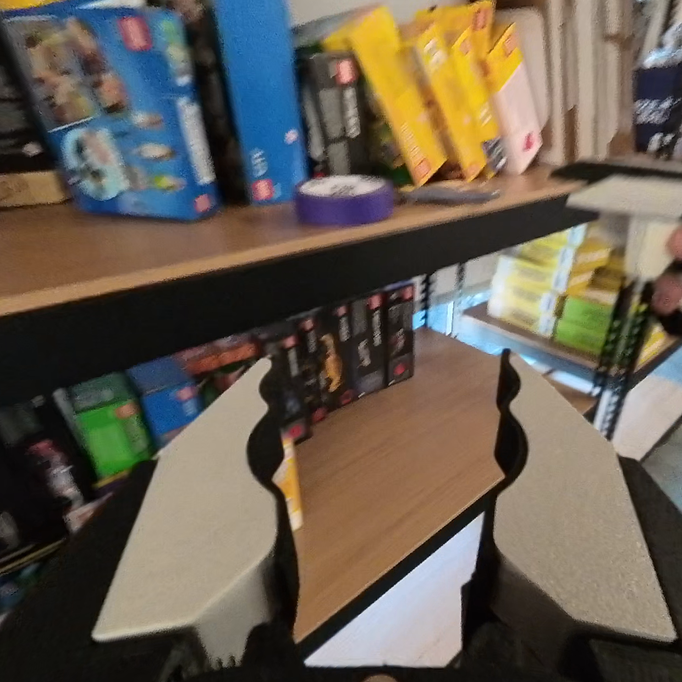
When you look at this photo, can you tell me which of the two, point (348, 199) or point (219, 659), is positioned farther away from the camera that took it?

Point (348, 199)

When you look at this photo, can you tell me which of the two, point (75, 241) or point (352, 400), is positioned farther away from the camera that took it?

Point (352, 400)

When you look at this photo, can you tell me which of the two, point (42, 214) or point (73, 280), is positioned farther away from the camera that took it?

Point (42, 214)

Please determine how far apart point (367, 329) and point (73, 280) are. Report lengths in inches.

29.3 inches

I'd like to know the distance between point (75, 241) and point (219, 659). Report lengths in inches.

16.3 inches

